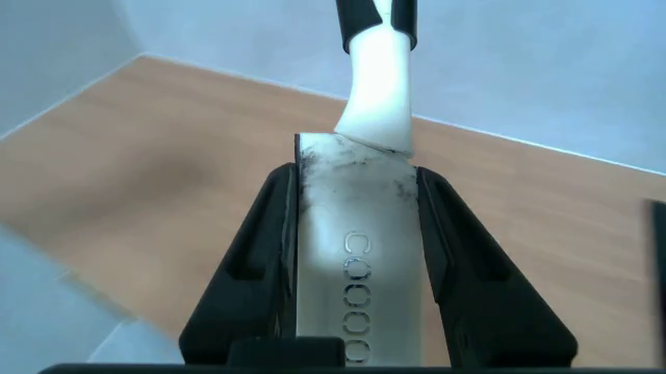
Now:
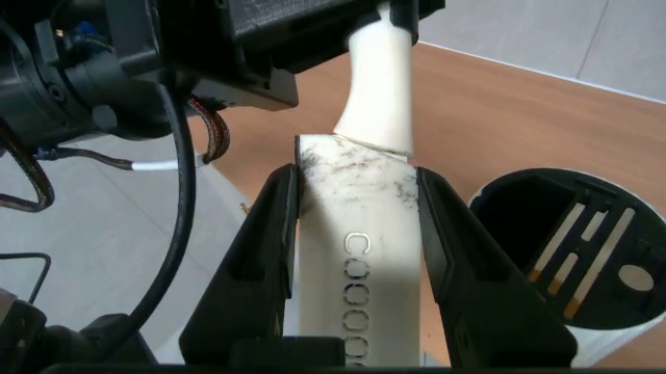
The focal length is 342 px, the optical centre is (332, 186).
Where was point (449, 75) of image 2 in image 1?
[275, 110]
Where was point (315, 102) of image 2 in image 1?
[143, 147]
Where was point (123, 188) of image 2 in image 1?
out of view
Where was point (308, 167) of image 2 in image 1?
moved
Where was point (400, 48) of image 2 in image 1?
moved
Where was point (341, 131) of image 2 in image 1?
moved
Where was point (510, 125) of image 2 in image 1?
hidden
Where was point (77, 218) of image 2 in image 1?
out of view
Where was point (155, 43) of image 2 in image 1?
out of view
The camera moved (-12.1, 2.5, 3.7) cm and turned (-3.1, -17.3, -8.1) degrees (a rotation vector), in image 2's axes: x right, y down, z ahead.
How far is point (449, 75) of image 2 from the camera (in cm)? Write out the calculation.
Same point in image 1: (275, 110)
Lens distortion: small
Corrected for the turn = (275, 110) rotated by (3.1, 17.3, 8.1) degrees = (392, 90)
Parallax in x = 392 - 449 = -57 px
Pixels from centre = 392 - 332 = 60 px
Depth = (focal length × move right - pixels from centre × move ahead) / parallax = (342 × (-12.1) - 60 × 3.7) / (-57) = (-4138.2 - 222) / (-57) = -4360.2 / (-57) = 76.5 cm
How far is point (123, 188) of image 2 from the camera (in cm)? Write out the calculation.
Same point in image 1: out of view, so can't triangulate
Estimated depth ≈ 93.1 cm
